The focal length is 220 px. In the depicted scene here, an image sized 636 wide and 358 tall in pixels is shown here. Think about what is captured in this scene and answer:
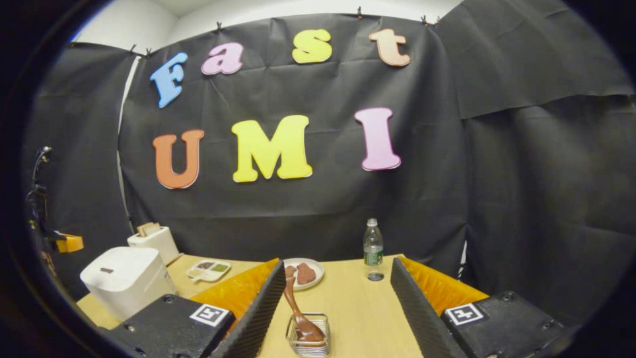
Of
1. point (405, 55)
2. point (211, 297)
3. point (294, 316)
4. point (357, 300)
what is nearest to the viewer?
point (211, 297)

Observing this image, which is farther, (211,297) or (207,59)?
(207,59)

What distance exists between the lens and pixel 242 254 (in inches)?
33.45

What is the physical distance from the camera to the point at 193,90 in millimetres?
828

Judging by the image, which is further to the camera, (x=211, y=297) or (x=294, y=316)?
(x=294, y=316)

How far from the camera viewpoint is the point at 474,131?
0.718 metres

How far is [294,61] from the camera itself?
0.837 m

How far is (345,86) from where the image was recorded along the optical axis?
2.757ft

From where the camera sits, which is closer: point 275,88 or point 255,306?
point 255,306

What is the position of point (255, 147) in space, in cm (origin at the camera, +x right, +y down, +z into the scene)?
(-26.1, -14.8, 86.0)

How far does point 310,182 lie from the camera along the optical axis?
85.3 centimetres

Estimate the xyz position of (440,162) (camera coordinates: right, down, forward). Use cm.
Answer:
(52.8, -8.4, 81.6)

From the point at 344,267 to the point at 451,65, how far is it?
114.8 centimetres

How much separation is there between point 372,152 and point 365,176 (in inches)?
4.29

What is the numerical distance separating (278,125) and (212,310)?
2.832 ft

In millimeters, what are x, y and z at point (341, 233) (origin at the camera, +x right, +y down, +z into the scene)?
(93, 256, 853)

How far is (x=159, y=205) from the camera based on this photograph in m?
0.821

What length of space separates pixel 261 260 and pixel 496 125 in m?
1.165

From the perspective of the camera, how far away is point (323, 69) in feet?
2.753

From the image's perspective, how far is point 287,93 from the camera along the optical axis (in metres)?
0.854

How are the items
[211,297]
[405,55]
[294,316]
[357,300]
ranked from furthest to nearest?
[405,55] → [357,300] → [294,316] → [211,297]

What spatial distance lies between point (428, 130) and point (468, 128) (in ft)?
0.656

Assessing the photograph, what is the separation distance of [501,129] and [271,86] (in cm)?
97.9
